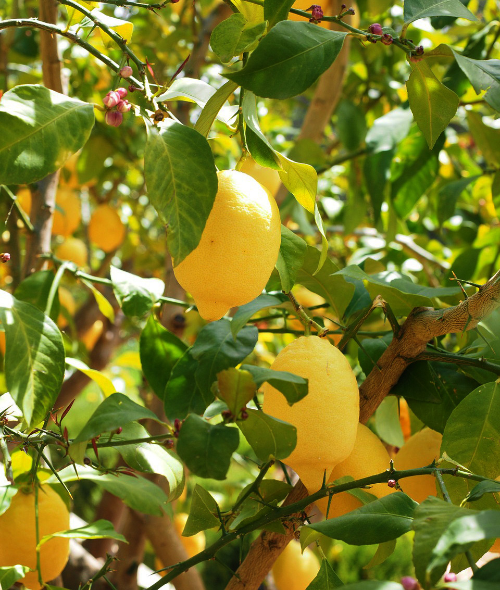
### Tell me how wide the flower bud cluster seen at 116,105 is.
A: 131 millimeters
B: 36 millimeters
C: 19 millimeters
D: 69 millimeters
C

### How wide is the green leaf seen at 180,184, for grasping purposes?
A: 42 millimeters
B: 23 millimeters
A

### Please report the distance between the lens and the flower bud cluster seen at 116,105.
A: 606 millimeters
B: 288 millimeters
A

